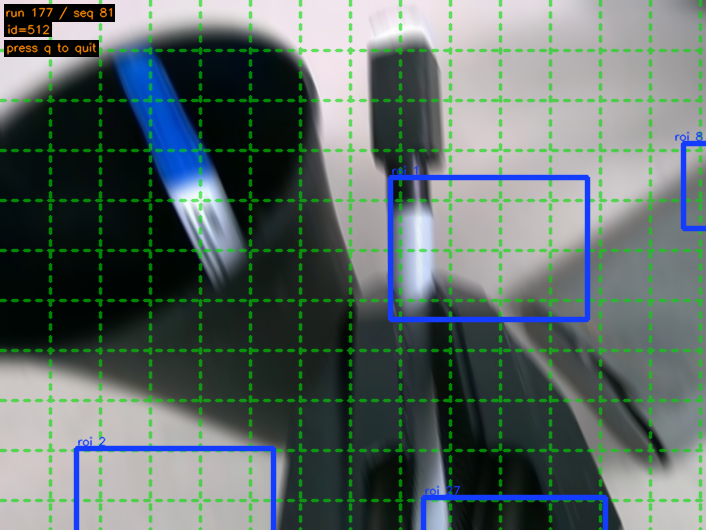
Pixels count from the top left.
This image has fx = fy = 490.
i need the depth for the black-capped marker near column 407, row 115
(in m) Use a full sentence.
The black-capped marker near column 407, row 115 is at a depth of 0.106 m.

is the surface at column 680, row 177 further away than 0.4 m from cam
No

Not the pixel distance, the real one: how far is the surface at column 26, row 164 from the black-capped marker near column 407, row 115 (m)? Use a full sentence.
The segment joining the surface at column 26, row 164 and the black-capped marker near column 407, row 115 has a length of 0.107 m.

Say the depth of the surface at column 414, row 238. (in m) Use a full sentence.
Seen from the camera, the surface at column 414, row 238 lies at a depth of 0.102 m.

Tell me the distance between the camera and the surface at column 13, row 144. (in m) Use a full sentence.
The estimated depth of the surface at column 13, row 144 from the camera is 0.134 m.

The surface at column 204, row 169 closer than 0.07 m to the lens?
No

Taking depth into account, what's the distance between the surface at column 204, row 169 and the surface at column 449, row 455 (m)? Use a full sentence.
The surface at column 204, row 169 and the surface at column 449, row 455 sit about 0.094 m from each other.

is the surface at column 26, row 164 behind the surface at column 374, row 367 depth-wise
Yes

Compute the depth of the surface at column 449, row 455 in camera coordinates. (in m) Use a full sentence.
The distance between the lens and the surface at column 449, row 455 is 0.071 m.

